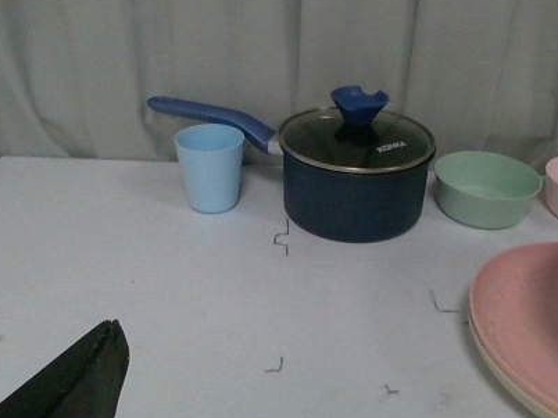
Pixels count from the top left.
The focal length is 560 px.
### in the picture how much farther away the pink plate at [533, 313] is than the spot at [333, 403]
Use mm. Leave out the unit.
73

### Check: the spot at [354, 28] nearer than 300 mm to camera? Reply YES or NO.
NO

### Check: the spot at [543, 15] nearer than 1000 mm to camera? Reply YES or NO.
YES

